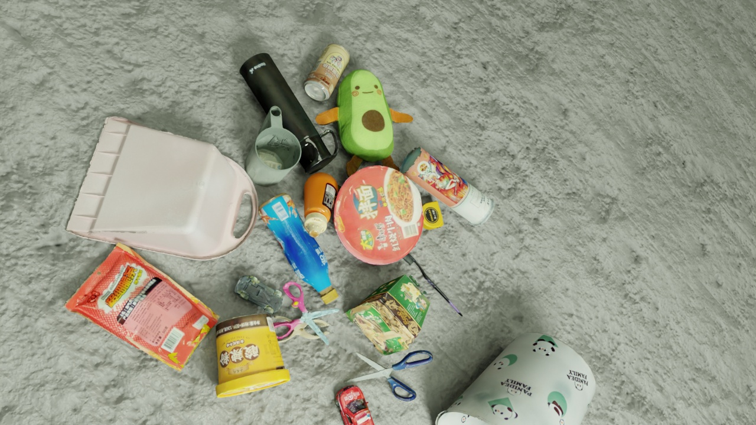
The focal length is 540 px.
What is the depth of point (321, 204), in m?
0.980
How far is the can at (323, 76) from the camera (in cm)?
113.0
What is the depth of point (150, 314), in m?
0.836
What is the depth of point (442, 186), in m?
1.130
